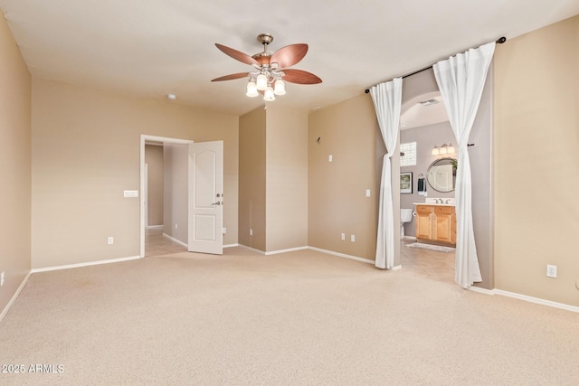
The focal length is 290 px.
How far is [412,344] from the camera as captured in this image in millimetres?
2154

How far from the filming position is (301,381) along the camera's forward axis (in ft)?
5.70

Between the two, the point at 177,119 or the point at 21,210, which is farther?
the point at 177,119

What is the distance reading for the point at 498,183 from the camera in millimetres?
3258

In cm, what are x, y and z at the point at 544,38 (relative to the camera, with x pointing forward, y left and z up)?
(297, -260, 158)

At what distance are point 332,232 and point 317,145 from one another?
1.75 metres

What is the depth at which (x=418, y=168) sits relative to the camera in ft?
24.0

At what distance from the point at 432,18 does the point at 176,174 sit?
5.85m

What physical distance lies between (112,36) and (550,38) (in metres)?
4.52

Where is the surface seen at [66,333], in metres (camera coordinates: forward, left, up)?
(2.33, 1.79, -1.13)

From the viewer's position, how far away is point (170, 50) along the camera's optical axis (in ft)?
11.1

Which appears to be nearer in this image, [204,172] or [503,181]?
[503,181]

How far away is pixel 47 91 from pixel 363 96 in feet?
15.9

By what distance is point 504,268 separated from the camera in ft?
10.6

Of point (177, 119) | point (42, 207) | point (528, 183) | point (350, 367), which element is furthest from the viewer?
point (177, 119)

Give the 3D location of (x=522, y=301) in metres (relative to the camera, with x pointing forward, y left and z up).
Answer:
(3.03, -2.42, -1.13)

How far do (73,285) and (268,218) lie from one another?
300 cm

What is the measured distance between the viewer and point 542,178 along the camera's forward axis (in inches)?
117

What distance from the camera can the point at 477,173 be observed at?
336 cm

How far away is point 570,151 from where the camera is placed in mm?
2811

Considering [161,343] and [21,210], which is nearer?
[161,343]

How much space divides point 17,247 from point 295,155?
431cm

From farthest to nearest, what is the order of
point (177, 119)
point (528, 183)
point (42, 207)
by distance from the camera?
point (177, 119) → point (42, 207) → point (528, 183)
